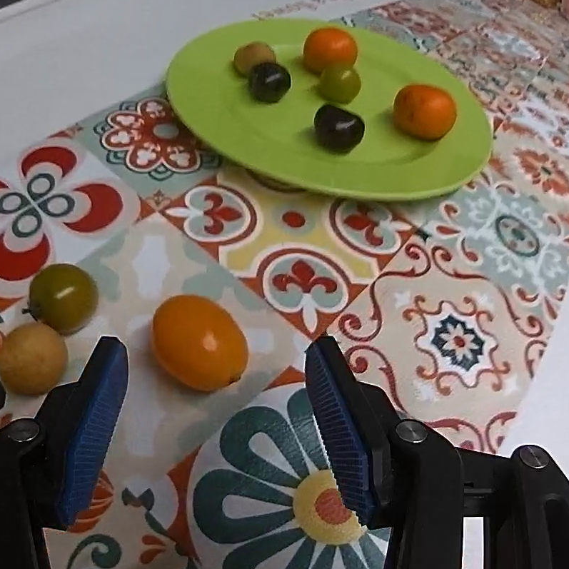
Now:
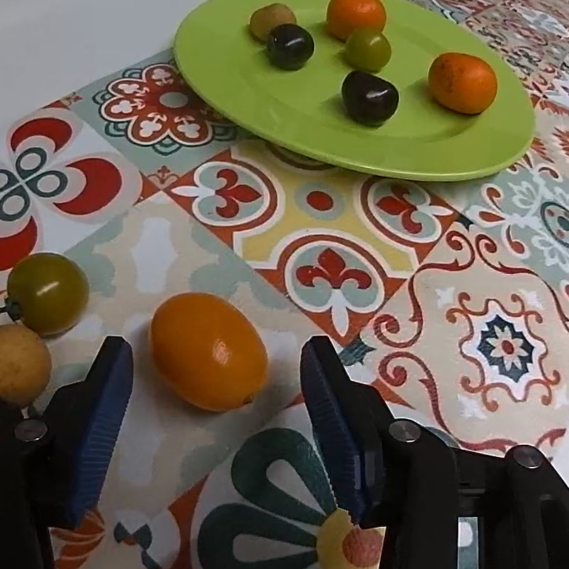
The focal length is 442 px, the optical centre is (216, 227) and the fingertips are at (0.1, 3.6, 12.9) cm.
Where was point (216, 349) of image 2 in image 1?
[206, 341]
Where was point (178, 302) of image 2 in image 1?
[175, 302]
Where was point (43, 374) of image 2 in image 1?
[62, 364]
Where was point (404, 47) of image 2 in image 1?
[375, 78]
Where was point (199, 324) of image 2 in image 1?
[193, 320]
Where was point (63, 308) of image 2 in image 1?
[78, 309]
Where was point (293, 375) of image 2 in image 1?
[270, 364]
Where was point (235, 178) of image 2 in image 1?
[221, 200]
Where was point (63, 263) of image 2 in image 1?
[77, 272]
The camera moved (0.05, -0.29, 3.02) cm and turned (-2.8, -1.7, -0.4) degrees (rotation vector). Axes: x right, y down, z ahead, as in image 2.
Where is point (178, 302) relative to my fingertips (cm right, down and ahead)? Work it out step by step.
Match in image 1: (175, 302)
Lens distortion: small
With the camera's turn undone = (175, 302) rotated by (2.8, 1.7, 0.4) degrees = (188, 280)
Disparity in y = 280 - 302 = -22 px
Pixels from centre = 280 - 227 = 53 px
Depth = (focal length * move down - pixels from centre * move ahead) / disparity = (442 * (-0.29) - 53 * 3.02) / (-22) = (-128.18 - 160.06) / (-22) = -288.24 / (-22) = 13.1 cm
Right of the camera = (x - centre x) * depth / focal length = (178 - 216) * 13.1 / 442 = -1.1 cm
Down from the camera = (y - centre y) * depth / focal length = (302 - 227) * 13.1 / 442 = 2.2 cm
Offset = (right, down, depth) - fingertips = (-1.1, 2.2, 13.1) - (0.1, 3.6, 12.9) = (-1.2, -1.4, 0.2) cm
Between the fingers? maybe
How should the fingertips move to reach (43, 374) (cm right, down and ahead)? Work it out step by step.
Match in image 1: (62, 364)
Lens distortion: significant, but it mostly cancels in the depth
With the camera's turn undone = (62, 364) rotated by (2.8, 1.7, 0.4) degrees = (78, 338)
Disparity in y = 338 - 374 = -36 px
Pixels from centre = 338 - 227 = 111 px
Depth = (focal length * move down - pixels from centre * move ahead) / disparity = (442 * (-0.29) - 111 * 3.02) / (-36) = (-128.18 - 335.22) / (-36) = -463.4 / (-36) = 12.9 cm
Right of the camera ~ -5.6 cm
Down from the camera ~ 4.7 cm
Offset = (right, down, depth) - fingertips = (-5.6, 4.7, 12.9) - (0.1, 3.6, 12.9) = (-5.7, 1.1, 0.0) cm
Between the fingers? no
